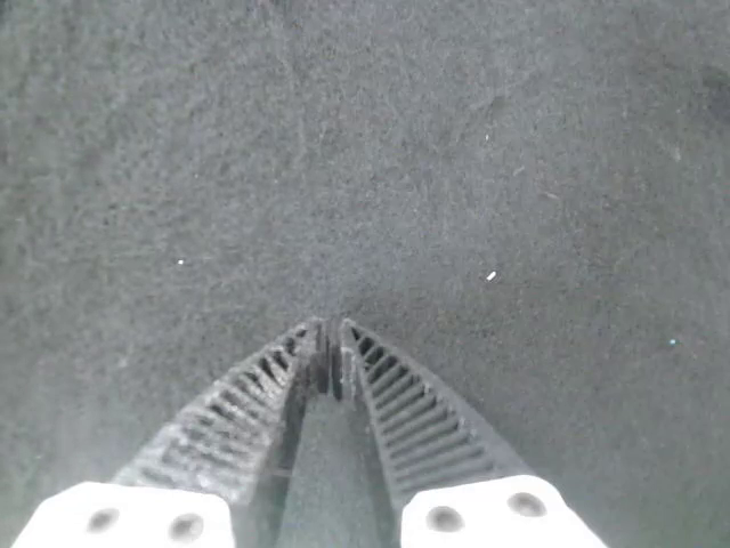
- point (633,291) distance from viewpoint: 14 centimeters
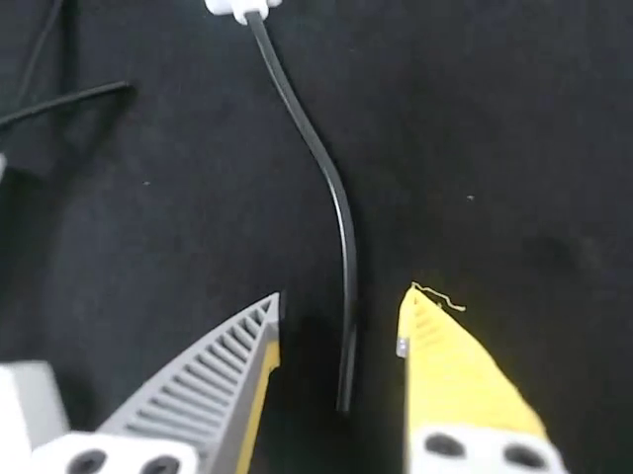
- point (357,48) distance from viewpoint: 16 centimeters
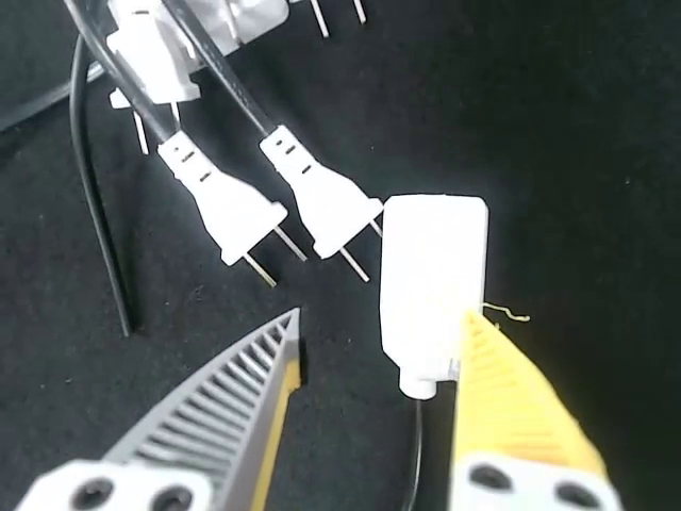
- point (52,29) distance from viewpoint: 15 centimeters
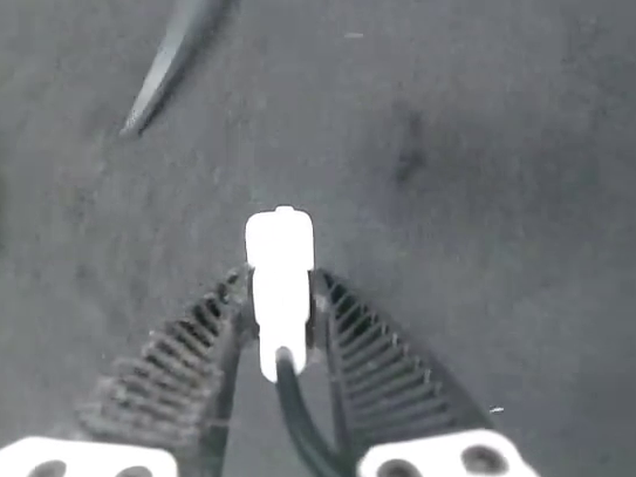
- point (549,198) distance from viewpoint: 17 centimeters
